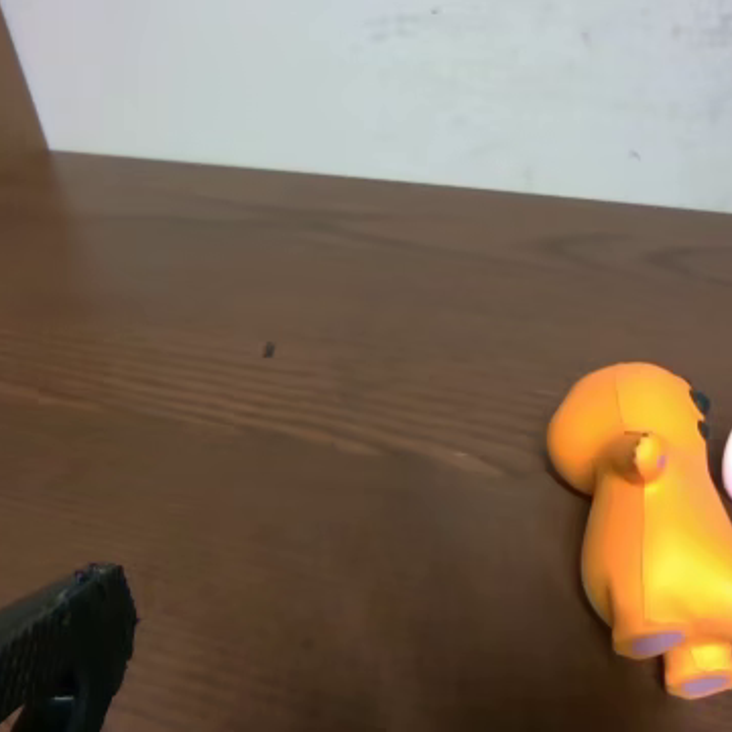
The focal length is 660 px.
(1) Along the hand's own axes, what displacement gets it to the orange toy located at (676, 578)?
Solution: Right by 8.2 cm; down by 9.0 cm; forward by 9.8 cm.
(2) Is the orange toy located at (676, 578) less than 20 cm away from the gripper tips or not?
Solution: Yes.
